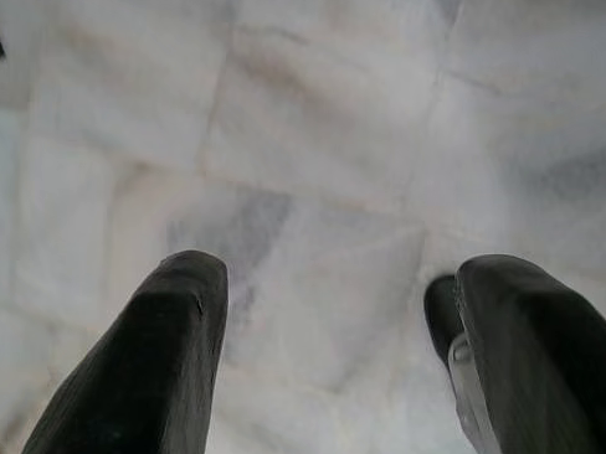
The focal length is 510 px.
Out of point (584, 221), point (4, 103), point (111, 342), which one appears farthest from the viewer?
point (4, 103)

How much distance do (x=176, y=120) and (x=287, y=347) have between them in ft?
1.113

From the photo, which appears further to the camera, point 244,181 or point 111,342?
point 244,181

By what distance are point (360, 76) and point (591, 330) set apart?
2.047ft

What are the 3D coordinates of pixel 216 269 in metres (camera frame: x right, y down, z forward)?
(-0.016, 0.008, 0.093)

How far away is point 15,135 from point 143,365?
0.835 meters

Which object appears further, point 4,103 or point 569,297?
point 4,103

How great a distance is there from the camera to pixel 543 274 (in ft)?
0.270

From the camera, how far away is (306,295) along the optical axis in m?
0.663

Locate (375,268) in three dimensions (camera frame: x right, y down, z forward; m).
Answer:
(0.094, 0.053, 0.648)

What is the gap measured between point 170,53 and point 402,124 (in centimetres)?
32.6

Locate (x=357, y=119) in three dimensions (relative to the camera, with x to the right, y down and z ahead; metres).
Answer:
(0.070, -0.138, 0.654)

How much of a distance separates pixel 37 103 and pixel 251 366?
1.630 ft

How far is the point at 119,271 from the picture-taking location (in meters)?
0.711

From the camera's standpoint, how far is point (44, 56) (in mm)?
758

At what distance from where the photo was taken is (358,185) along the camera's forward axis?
65.3 centimetres

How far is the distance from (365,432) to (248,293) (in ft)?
0.775

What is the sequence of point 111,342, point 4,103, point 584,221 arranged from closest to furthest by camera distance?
point 111,342
point 584,221
point 4,103

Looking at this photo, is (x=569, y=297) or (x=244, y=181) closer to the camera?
(x=569, y=297)

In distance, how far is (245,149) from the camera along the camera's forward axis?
67.7 centimetres

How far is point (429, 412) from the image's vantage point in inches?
25.03

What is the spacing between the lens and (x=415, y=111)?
0.642 meters

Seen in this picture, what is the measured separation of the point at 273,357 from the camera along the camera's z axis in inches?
26.36
